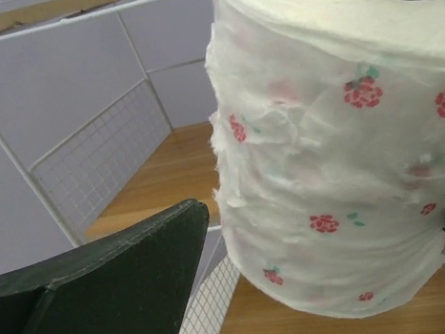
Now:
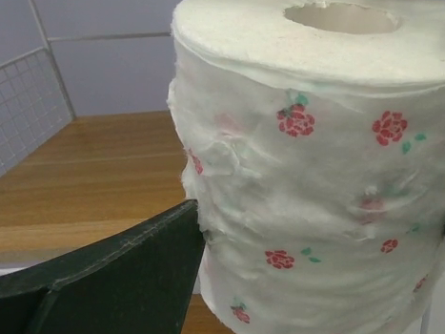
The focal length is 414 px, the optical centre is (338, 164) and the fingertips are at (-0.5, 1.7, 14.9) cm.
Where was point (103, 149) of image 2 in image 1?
[196, 149]
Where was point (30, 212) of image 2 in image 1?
[155, 199]
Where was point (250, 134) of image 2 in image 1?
[310, 103]
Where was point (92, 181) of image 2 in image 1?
[193, 173]
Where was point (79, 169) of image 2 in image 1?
[182, 166]
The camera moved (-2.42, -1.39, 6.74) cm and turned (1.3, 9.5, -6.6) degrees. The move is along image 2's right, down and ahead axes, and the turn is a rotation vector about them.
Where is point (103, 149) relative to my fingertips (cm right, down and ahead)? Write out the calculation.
Match in image 1: (196, 149)
Lens distortion: small, but the shift is too small to rely on once the turn is undone
Depth by eye ≈ 32.2 cm
Right of the camera ≈ -18.5 cm
Down from the camera ≈ -1.2 cm
From the fingertips = (right, down, depth) - fingertips = (-18.5, -1.2, 32.2) - (-0.5, 1.7, 14.9) = (-18.0, -2.9, 17.3) cm
If I closed now, would that point be between the fingertips? no
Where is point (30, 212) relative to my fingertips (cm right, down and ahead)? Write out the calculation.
Match in image 1: (155, 199)
Lens distortion: too large to triangulate
Depth by eye ≈ 25.3 cm
Right of the camera ≈ -19.1 cm
Down from the camera ≈ 3.0 cm
From the fingertips = (right, down, depth) - fingertips = (-19.1, 3.0, 25.3) - (-0.5, 1.7, 14.9) = (-18.6, 1.3, 10.4) cm
If I closed now, would that point be between the fingertips? no
